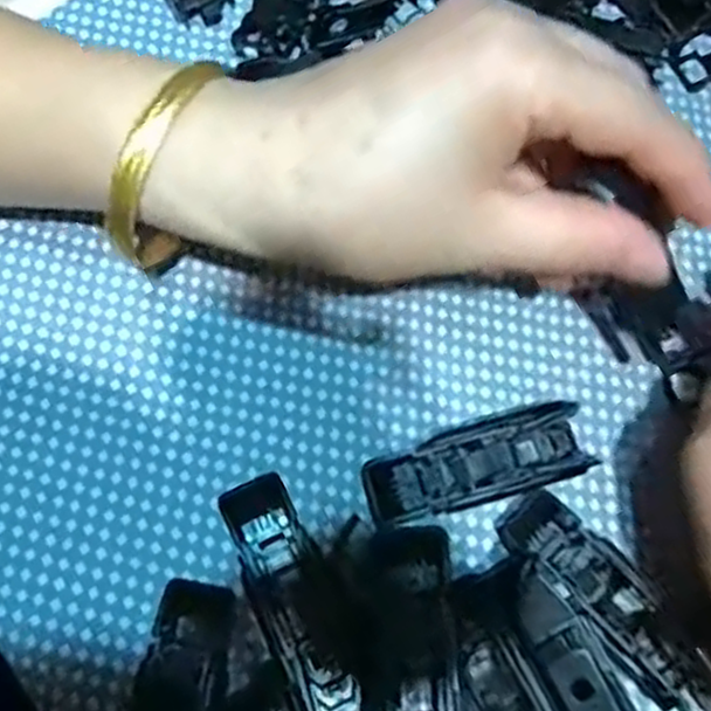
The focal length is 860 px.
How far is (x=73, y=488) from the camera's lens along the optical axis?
0.255 metres

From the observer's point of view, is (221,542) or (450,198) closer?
(450,198)

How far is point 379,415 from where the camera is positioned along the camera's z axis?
26.3 cm

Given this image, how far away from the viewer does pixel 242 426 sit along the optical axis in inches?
10.29

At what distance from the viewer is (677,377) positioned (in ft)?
0.889

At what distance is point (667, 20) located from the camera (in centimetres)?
29.6

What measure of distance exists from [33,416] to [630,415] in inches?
7.14

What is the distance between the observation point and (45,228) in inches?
10.85

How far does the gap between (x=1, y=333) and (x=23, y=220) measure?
0.125 ft

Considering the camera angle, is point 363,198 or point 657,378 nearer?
point 363,198

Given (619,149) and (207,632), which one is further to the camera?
(207,632)

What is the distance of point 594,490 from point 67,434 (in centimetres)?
15.8

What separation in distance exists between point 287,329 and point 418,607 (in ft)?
0.303

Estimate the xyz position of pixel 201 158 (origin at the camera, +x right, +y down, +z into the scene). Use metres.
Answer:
(-0.036, -0.046, 0.200)

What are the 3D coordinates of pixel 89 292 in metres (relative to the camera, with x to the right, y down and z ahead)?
(-0.083, -0.020, 0.270)

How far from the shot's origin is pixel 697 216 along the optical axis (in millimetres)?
218

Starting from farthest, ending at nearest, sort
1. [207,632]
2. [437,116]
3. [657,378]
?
[657,378] → [207,632] → [437,116]

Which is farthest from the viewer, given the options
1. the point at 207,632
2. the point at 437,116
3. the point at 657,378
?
the point at 657,378

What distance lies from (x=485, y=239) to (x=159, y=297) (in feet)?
0.380

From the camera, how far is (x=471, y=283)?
277 millimetres

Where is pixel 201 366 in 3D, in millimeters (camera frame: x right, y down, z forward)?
(-47, 3, 266)

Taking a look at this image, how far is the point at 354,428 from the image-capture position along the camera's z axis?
0.262 m

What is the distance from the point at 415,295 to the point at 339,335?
27 mm
